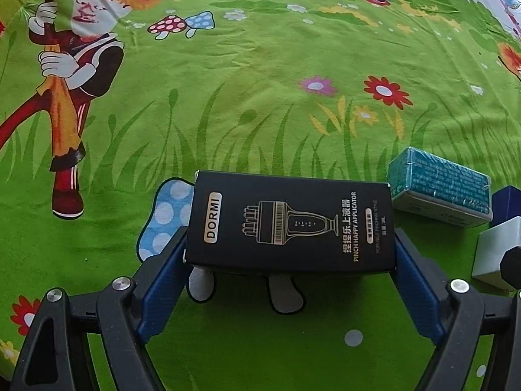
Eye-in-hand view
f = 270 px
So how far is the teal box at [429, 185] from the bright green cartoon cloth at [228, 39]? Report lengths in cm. approximately 18.5 centimetres
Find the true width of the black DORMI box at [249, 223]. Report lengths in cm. approximately 3.8 centimetres
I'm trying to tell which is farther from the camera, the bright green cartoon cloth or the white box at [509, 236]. the bright green cartoon cloth
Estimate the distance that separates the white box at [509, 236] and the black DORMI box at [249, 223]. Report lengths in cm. approximately 15.1 centimetres
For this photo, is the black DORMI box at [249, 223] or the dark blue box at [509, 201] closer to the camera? the black DORMI box
